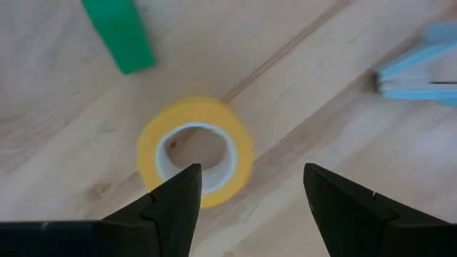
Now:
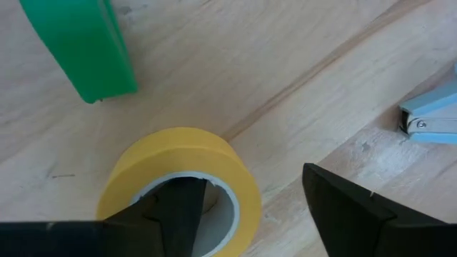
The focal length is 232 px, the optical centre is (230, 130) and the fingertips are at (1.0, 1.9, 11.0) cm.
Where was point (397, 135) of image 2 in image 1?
[373, 95]
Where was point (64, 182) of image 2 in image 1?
[112, 135]
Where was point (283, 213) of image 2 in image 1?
[275, 165]
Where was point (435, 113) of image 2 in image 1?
[401, 72]
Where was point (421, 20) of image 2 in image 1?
out of view
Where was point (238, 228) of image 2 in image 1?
[235, 170]
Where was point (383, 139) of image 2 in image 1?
[360, 100]
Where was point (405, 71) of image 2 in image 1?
[374, 40]
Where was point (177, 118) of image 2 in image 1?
[186, 85]
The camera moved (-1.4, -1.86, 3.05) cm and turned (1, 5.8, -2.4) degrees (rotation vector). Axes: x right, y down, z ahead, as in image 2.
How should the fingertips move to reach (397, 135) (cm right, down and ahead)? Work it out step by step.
Match in image 1: (373, 95)
Lens distortion: small
Without the rotation = (373, 95) rotated by (-1, -5.8, 2.4) degrees = (343, 106)
Shift in x = 343 − 397 = -54 px
Pixels from centre = 343 − 230 = 113 px
Depth = (focal length × move right − pixels from centre × move ahead) / shift = (232 × (-1.4) − 113 × 3.05) / (-54) = (-324.8 − 344.65) / (-54) = -669.45 / (-54) = 12.4 cm
Right of the camera = (x − centre x) × depth / focal length = (397 − 230) × 12.4 / 232 = 8.9 cm
Down from the camera = (y − centre y) × depth / focal length = (135 − 130) × 12.4 / 232 = 0.3 cm
From the fingertips = (right, down, depth) − fingertips = (8.9, 0.3, 12.4) − (1.0, 1.9, 11.0) = (7.9, -1.6, 1.4) cm
Between the fingers? no
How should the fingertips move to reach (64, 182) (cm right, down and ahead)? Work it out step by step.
Match in image 1: (112, 135)
Lens distortion: small
Without the rotation = (112, 135) rotated by (-1, -5.8, 2.4) degrees = (80, 134)
Shift in y = 134 − 182 = -48 px
Pixels from centre = 134 − 130 = 4 px
Depth = (focal length × move down − pixels from centre × move ahead) / shift = (232 × (-1.86) − 4 × 3.05) / (-48) = (-431.52 − 12.2) / (-48) = -443.72 / (-48) = 9.2 cm
Right of the camera = (x − centre x) × depth / focal length = (64 − 230) × 9.2 / 232 = -6.6 cm
Down from the camera = (y − centre y) × depth / focal length = (182 − 130) × 9.2 / 232 = 2.1 cm
From the fingertips = (right, down, depth) − fingertips = (-6.6, 2.1, 9.2) − (1.0, 1.9, 11.0) = (-7.6, 0.2, -1.8) cm
Between the fingers? no
